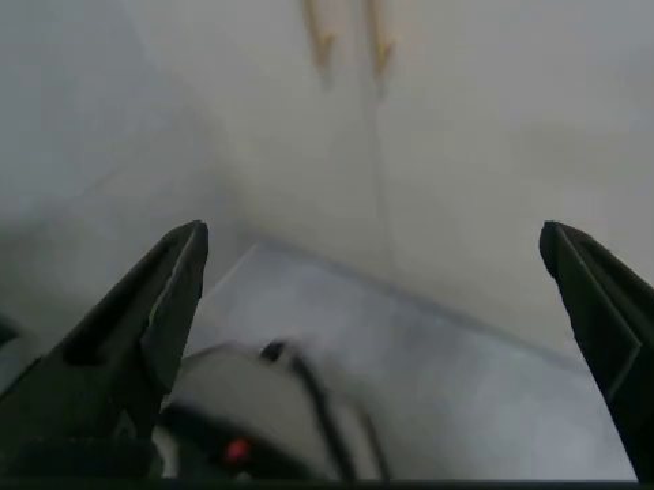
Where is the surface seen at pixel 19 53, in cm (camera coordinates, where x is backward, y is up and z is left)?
(-60.9, 25.7, 41.1)

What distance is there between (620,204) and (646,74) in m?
0.13

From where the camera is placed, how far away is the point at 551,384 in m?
0.71

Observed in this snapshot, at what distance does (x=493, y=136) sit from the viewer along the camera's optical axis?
0.45 m

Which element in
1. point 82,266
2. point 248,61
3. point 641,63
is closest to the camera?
point 641,63

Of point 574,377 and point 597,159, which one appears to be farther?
point 574,377

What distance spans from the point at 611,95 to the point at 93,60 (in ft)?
2.25

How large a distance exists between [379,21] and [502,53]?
126 mm

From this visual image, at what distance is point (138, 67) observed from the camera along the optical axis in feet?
2.35

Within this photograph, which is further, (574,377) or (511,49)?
(574,377)

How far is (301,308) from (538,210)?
0.58 metres

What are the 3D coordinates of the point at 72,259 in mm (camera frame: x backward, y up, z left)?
(-795, -25, 445)

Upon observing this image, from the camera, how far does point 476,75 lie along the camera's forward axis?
412mm

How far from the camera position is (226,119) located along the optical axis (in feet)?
2.32

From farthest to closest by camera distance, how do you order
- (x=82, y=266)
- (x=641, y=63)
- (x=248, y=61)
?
1. (x=82, y=266)
2. (x=248, y=61)
3. (x=641, y=63)

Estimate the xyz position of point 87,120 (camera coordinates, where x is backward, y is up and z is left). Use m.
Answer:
(-0.708, 0.196, 0.374)

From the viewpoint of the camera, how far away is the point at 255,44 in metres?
0.56

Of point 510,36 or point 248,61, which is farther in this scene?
point 248,61

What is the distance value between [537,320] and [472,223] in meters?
0.18

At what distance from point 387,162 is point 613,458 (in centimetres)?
54.5

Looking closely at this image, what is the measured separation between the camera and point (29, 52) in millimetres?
617

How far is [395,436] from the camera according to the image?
0.76 meters

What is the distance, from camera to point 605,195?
416mm
